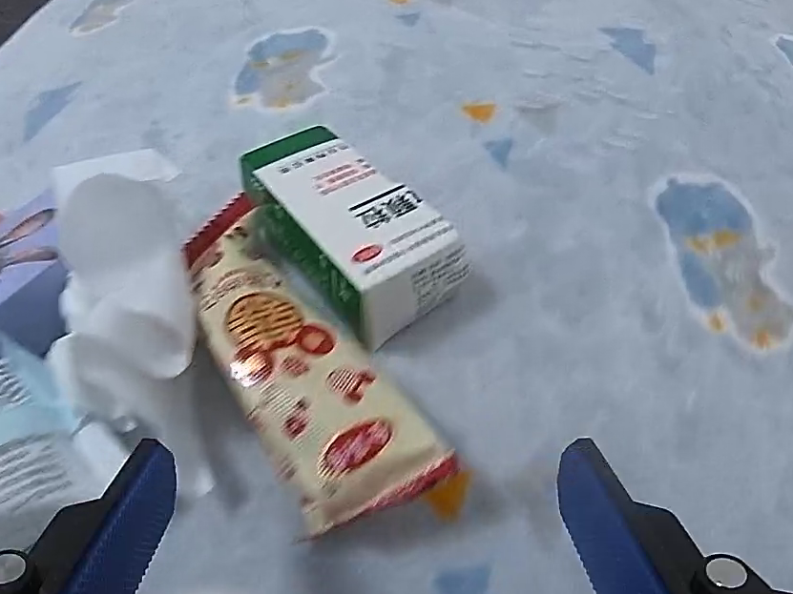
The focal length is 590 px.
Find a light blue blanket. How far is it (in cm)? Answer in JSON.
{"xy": [651, 118], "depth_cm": 24.5}
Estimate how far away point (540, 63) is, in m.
0.28
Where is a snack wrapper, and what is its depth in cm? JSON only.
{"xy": [326, 395], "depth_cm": 14.5}
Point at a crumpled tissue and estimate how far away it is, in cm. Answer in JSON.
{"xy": [131, 280], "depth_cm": 15.7}
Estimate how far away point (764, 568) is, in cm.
12.8
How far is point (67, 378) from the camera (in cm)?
15.4
